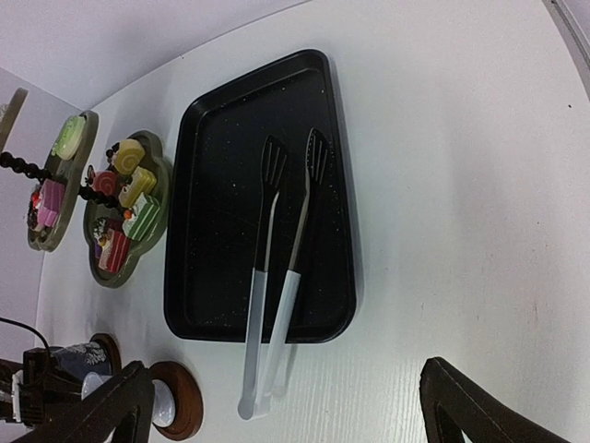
Operator question: how far should I jog the arm left/right and up/down to center on the brown saucer @ column 181, row 382? Tell me briefly.
Answer: Roughly 130 millimetres left and 241 millimetres down.
What's the horizontal offset of the black tray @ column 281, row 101 from the tool tip in this view? Tell me briefly.
Answer: About 4 millimetres left.
Would the small cake @ column 140, row 217 remain out ahead of the end effector after it moves 600 millimetres forward? (Y/N)
Answer: N.
I'm aiming for the small cake @ column 140, row 217: left or right from here? Tell me briefly.
Answer: Left, judging by the image.
What's the forward offset of the brown saucer @ column 181, row 382 from the fingertips along the tool axis? Tell me briefly.
Answer: Approx. 160 millimetres.
What's the approach-axis offset to the black tray from the fingertips? Tell me briefly.
Answer: Close to 361 millimetres.
